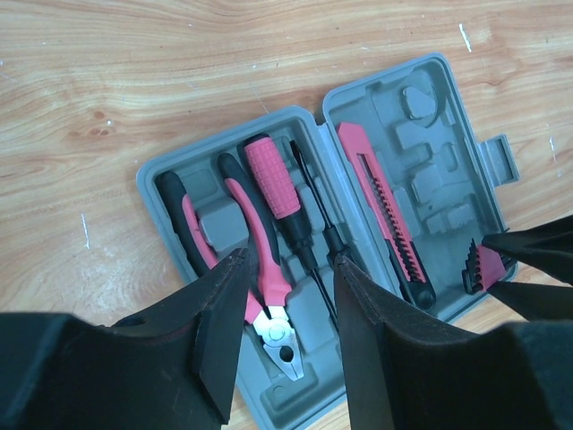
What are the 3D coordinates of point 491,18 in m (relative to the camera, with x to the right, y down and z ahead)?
(0.186, -0.187, 0.323)

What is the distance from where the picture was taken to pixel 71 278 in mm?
211

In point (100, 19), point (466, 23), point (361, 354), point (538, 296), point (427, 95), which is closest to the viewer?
point (361, 354)

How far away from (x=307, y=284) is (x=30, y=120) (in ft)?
0.653

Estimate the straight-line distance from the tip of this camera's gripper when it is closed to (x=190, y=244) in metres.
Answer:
0.089

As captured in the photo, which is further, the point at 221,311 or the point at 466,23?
the point at 466,23

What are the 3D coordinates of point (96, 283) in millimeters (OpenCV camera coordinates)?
(-122, 41, 216)

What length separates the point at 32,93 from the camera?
0.205 m

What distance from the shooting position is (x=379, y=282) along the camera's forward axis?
256mm

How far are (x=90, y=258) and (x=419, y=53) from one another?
0.976 feet

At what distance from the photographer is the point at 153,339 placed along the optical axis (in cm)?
5.0

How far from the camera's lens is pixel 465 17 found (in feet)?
1.026

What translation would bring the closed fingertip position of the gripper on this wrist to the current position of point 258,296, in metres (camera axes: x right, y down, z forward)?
(-0.022, 0.033, 0.084)

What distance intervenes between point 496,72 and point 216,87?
26.3 centimetres

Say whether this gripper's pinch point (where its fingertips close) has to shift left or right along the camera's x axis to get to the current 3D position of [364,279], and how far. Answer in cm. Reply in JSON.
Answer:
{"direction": "right", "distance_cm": 2.4}

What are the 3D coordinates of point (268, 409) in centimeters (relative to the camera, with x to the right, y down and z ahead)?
(-1.6, 13.1, 23.8)

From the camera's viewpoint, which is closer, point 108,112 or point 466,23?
point 108,112

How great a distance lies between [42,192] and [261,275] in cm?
14.2

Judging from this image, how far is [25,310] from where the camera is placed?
0.675 ft

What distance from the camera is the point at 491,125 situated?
1.060ft

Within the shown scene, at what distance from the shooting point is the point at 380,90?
27.1cm

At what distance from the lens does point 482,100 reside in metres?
0.319

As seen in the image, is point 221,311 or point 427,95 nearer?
point 221,311

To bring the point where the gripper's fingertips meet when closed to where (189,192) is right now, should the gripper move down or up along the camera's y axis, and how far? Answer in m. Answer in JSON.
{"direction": "up", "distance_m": 0.035}

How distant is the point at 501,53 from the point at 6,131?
0.400m

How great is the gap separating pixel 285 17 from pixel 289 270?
18.5 centimetres

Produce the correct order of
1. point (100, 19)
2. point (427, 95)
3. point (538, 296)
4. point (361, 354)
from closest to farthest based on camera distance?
1. point (361, 354)
2. point (100, 19)
3. point (538, 296)
4. point (427, 95)
